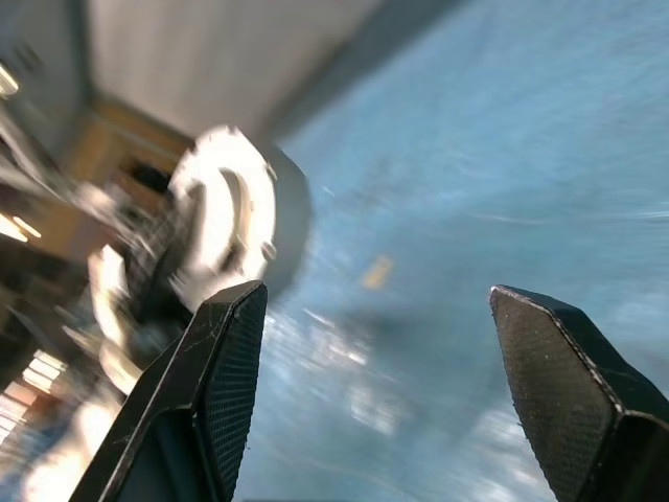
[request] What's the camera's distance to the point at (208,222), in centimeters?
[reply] Looks like 17.7 centimeters.
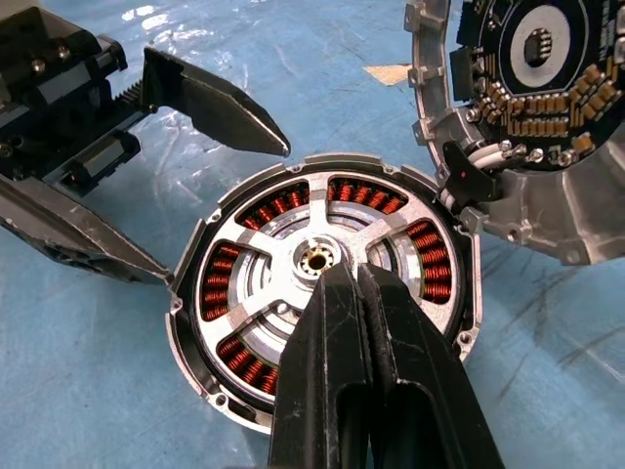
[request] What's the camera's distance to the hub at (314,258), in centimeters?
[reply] Looks like 11.9 centimeters.
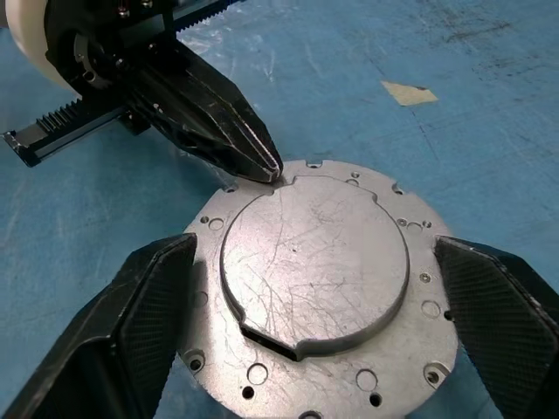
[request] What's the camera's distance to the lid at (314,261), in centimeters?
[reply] Looks like 9.3 centimeters.
